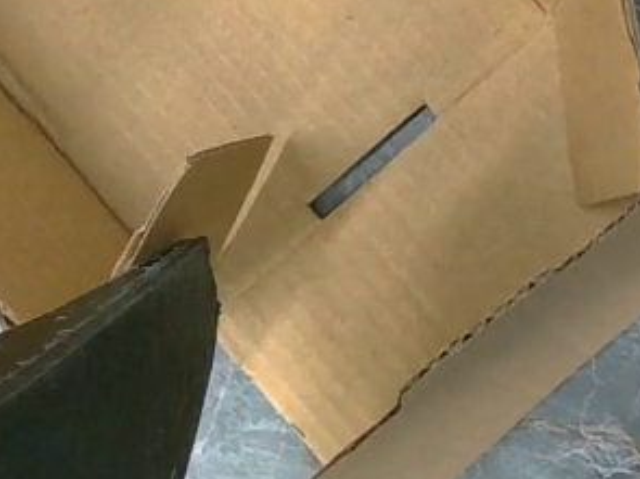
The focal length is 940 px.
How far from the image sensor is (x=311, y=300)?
0.184m

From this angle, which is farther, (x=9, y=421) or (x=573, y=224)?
(x=573, y=224)

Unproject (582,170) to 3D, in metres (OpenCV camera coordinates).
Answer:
(0.048, -0.013, 0.168)

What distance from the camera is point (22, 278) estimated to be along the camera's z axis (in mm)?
148

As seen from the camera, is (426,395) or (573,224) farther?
(573,224)

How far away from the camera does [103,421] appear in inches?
4.47

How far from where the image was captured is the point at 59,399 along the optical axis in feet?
0.339

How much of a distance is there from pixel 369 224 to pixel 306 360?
0.029 metres

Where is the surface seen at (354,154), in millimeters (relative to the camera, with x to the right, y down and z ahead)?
(7, -16, 180)

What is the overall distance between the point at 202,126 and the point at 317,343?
0.047 m

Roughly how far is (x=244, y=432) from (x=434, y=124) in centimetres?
7.0

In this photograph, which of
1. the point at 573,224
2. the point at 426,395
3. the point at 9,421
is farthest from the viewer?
the point at 573,224

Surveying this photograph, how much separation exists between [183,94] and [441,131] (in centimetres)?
5.0

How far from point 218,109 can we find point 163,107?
0.034 ft

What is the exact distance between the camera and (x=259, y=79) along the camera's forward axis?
18.2 centimetres

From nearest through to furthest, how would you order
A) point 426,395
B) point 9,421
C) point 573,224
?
point 9,421 < point 426,395 < point 573,224

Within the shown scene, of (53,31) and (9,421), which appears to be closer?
(9,421)

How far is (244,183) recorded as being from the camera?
0.180 m

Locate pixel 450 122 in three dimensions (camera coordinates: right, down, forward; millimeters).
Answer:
(25, -22, 176)

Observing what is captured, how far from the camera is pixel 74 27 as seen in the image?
188 millimetres

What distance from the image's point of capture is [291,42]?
0.180 m

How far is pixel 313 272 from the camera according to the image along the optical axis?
0.184 m

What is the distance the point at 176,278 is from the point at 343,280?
0.176 feet
